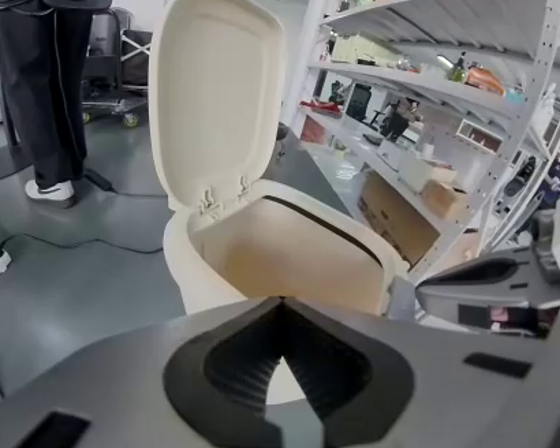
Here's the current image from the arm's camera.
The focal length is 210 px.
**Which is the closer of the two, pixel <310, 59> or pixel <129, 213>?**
The nearer one is pixel <129, 213>.

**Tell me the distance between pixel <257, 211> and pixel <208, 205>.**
About 9.9 cm.

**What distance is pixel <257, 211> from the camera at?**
Somewhere near 32.9 cm.

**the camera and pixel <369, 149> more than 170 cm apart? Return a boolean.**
false

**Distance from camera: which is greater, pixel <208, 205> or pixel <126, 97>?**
Pixel <126, 97> is further.

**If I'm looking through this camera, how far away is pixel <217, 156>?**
Pixel <217, 156> sits about 24.1 cm away.

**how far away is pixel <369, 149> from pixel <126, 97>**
About 186.3 cm apart.

